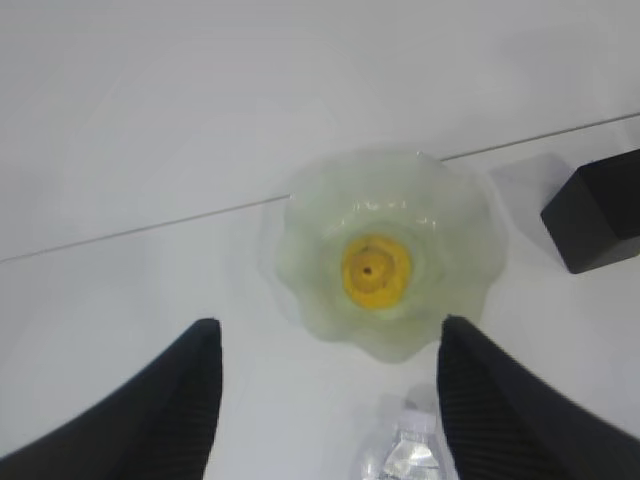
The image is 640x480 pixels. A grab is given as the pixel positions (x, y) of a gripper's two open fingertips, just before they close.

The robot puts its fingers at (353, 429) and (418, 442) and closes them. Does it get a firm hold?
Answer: No

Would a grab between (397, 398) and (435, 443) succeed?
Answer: Yes

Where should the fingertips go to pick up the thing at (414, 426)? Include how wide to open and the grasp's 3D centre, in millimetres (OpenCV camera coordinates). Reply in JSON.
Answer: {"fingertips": [[410, 449], [417, 399]], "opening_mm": 42, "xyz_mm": [84, 182, 448]}

